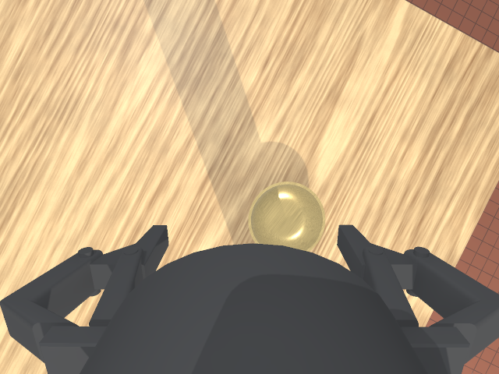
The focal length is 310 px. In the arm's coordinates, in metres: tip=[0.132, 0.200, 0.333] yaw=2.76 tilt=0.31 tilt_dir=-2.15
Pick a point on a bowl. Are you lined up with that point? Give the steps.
Bowl: pixel (287, 216)
Going straight down, the gripper lands at: (239, 198)
Error right in the image ≈ 0.057 m
Error up in the image ≈ -0.021 m
Image right, in the arm's axes = (cos(yaw), sin(yaw)) = (cos(2.76), sin(2.76)) = (-0.928, 0.372)
Image up, in the arm's axes = (-sin(yaw), cos(yaw)) = (-0.372, -0.928)
Move = error right × image right + error up × image up = 0.057 × (-0.928, 0.372) + (-0.021) × (-0.372, -0.928) = (-0.045, 0.041) m
New position = tip + move = (0.132, 0.200) + (-0.045, 0.041) = (0.087, 0.241) m
Distance to move = √((-0.045)² + 0.041²) = 0.061 m
Lined up (within 0.02 m)? 0.061 ≥ 0.02, so no
